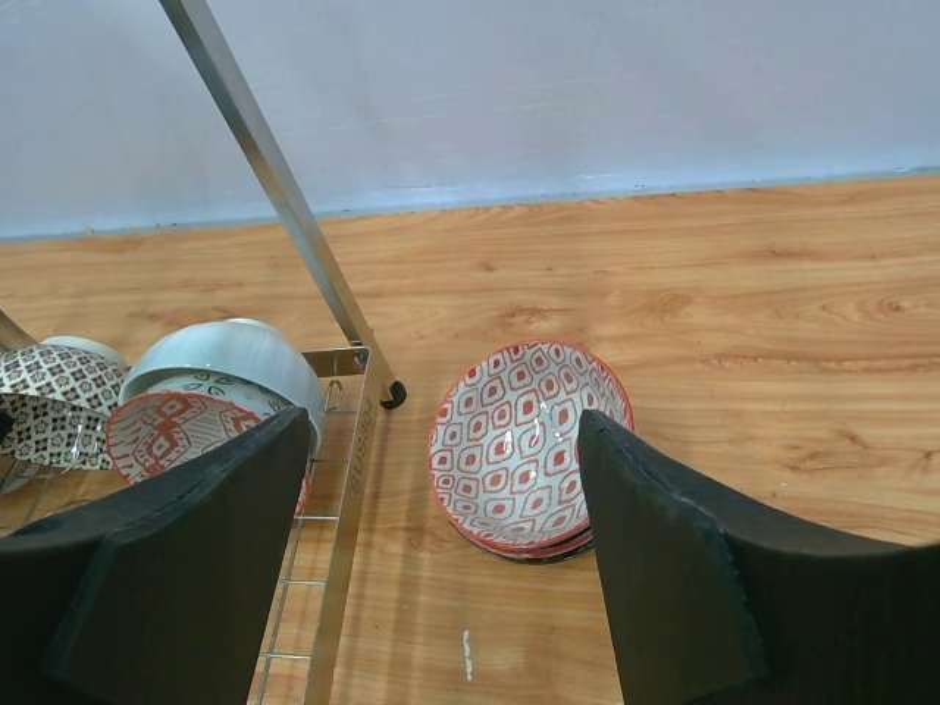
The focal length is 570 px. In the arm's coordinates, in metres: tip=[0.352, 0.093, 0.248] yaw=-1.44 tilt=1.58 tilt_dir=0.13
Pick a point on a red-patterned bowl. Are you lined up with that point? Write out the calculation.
Red-patterned bowl: pixel (504, 434)
Spot straight below the gripper: (530, 648)
Gap right in the image ≈ -0.003 m
Gap up in the image ≈ 0.113 m
Image right, in the arm's axes = (cos(yaw), sin(yaw)) = (cos(-1.44), sin(-1.44)) = (0.130, -0.991)
Image up, in the arm's axes = (-sin(yaw), cos(yaw)) = (0.991, 0.130)
Move = gap right × image right + gap up × image up = -0.003 × (0.130, -0.991) + 0.113 × (0.991, 0.130) = (0.112, 0.018) m
New position = tip + move = (0.352, 0.093) + (0.112, 0.018) = (0.464, 0.111) m
Distance to move = √(0.112² + 0.018²) = 0.113 m
Lined up (within 0.02 m)? 0.113 ≥ 0.02, so no
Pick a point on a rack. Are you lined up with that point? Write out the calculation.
Rack: pixel (282, 664)
Spot straight below the gripper: (530, 648)
Gap right in the image ≈ -0.151 m
Gap up in the image ≈ -0.002 m
Image right, in the arm's axes = (cos(yaw), sin(yaw)) = (cos(-1.44), sin(-1.44)) = (0.130, -0.991)
Image up, in the arm's axes = (-sin(yaw), cos(yaw)) = (0.991, 0.130)
Move = gap right × image right + gap up × image up = -0.151 × (0.130, -0.991) + (-0.002) × (0.991, 0.130) = (-0.022, 0.149) m
New position = tip + move = (0.352, 0.093) + (-0.022, 0.149) = (0.330, 0.242) m
Distance to move = √((-0.022)² + 0.149²) = 0.151 m
Lined up (within 0.02 m)? 0.151 ≥ 0.02, so no
